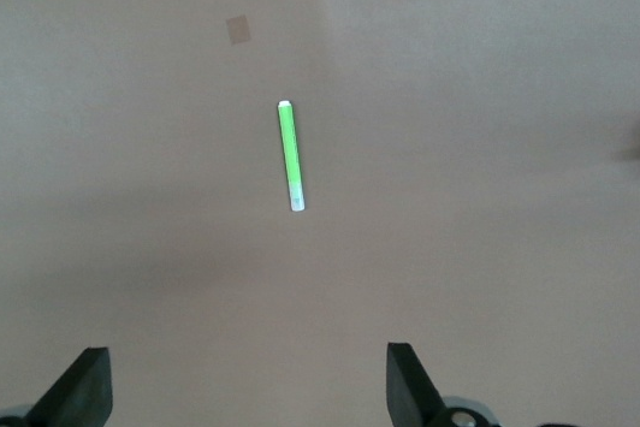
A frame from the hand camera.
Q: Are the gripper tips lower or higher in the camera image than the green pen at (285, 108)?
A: lower
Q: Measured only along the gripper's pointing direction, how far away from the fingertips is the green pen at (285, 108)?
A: around 0.397 meters
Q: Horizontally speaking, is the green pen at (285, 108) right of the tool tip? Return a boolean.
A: true
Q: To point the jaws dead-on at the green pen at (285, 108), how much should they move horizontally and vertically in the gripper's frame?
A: right by 0.016 meters, up by 0.108 meters
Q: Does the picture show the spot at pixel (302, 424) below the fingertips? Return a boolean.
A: true
